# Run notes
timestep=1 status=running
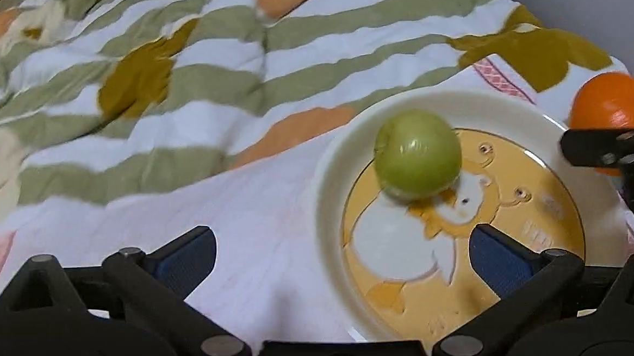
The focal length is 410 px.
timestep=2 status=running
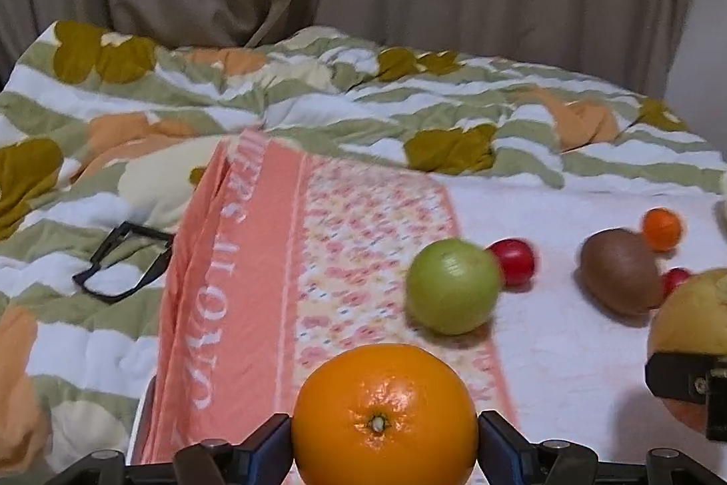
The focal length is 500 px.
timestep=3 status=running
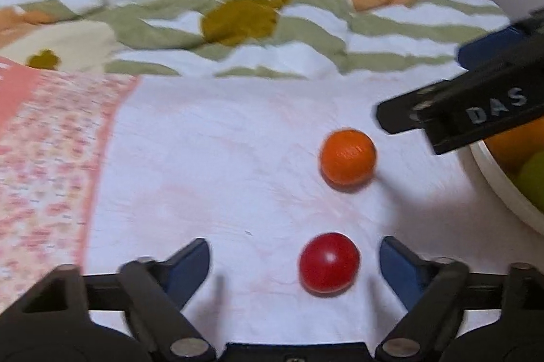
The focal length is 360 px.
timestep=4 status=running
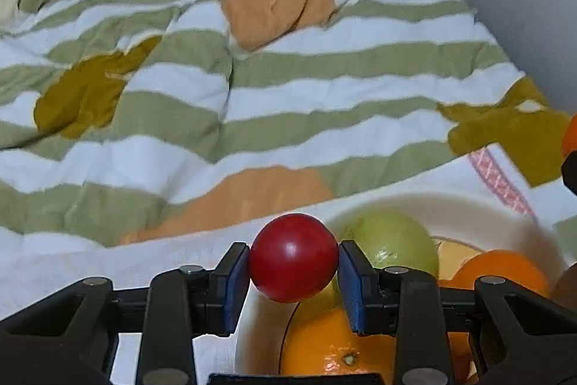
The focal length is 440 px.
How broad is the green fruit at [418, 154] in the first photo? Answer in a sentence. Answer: It measures about 54 mm.
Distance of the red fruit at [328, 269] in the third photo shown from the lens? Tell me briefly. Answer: Roughly 177 mm from the viewpoint.
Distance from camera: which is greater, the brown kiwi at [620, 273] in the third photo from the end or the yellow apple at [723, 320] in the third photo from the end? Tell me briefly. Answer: Farther: the brown kiwi
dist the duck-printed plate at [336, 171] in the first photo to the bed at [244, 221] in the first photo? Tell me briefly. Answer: About 70 mm, straight-line.
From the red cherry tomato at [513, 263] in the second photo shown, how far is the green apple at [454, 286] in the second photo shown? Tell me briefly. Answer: Around 64 mm, point to point.
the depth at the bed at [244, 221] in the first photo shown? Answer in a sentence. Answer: It's roughly 257 mm from the lens.
